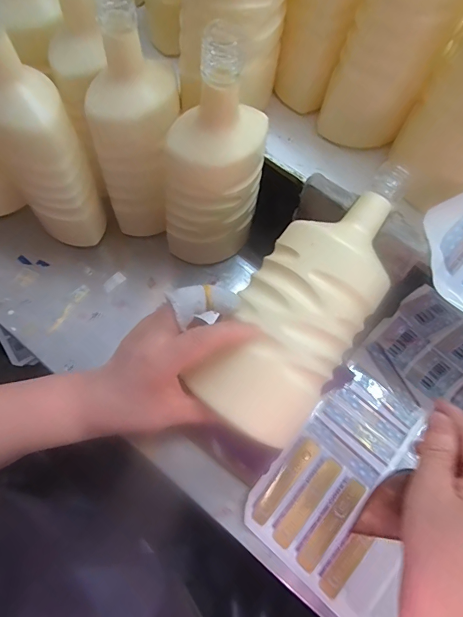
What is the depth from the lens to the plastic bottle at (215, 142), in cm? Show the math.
Edges: (229, 24), (195, 264)
Actual span parallel to the image plane ≈ 23.9 cm
Span in pixels = √((229 − 195)² + (264 − 24)²) = 242 px
Focal length ≈ 400 px
Depth = focal length × actual span ÷ span in pixels = 400 × 23.9 ÷ 242 = 39.5 cm
